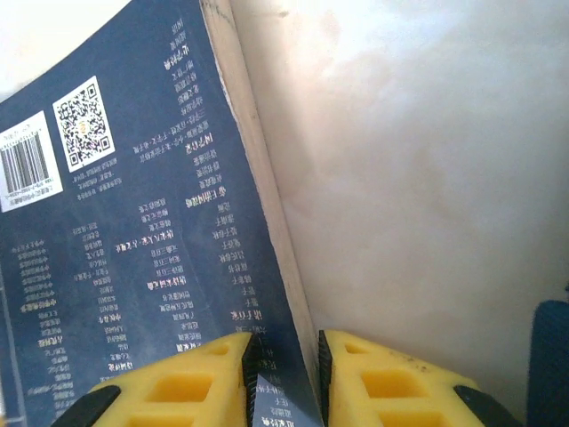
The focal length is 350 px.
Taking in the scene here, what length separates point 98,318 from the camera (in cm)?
11.5

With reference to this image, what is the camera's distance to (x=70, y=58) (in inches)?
4.34

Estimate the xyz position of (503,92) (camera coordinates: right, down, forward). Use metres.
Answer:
(0.043, -0.025, 0.069)

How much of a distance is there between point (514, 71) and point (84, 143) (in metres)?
0.117

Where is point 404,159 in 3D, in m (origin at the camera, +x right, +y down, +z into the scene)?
(0.027, -0.013, 0.079)

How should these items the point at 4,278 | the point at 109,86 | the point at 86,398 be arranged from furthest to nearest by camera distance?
the point at 4,278 → the point at 109,86 → the point at 86,398

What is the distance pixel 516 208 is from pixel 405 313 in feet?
0.109

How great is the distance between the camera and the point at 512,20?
0.219 ft

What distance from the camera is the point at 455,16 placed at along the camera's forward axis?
0.232 feet

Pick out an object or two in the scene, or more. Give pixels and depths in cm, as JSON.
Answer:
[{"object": "dark-blue book", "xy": [133, 267], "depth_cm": 10.6}]

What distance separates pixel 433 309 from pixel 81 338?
11.2cm

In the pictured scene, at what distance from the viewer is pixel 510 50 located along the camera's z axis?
6.7 cm

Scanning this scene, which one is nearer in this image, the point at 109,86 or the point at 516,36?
the point at 516,36

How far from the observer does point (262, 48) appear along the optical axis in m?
0.092

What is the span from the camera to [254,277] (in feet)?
0.288

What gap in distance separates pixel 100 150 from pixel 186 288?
0.167 feet

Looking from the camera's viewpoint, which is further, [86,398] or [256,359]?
[256,359]

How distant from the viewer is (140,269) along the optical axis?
0.105 meters
